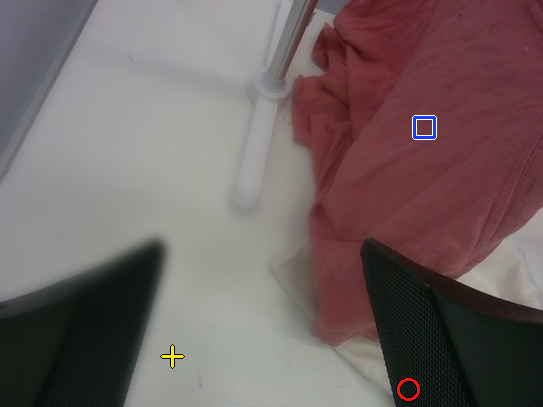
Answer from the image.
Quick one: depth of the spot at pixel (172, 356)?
Somewhere near 344 millimeters.
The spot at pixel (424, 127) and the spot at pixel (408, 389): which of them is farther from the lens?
The spot at pixel (424, 127) lies farther out.
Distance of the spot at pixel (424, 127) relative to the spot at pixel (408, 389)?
Around 218 millimeters.
